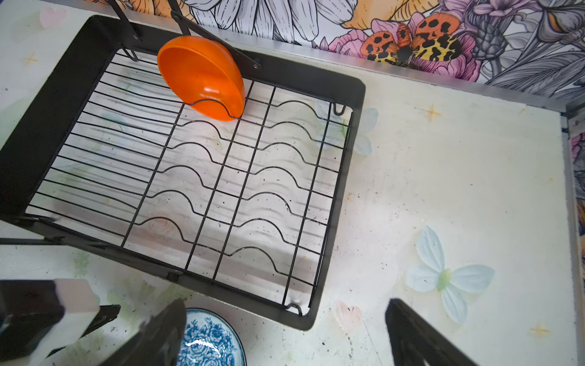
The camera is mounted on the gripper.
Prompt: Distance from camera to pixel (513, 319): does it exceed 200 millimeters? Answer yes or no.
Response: yes

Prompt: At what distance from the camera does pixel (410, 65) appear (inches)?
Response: Maybe 14.6 inches.

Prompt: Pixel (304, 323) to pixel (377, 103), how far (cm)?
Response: About 32.0 centimeters.

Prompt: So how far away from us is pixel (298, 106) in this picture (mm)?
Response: That's 308 millimeters.

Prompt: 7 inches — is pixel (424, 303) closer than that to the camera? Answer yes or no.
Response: no

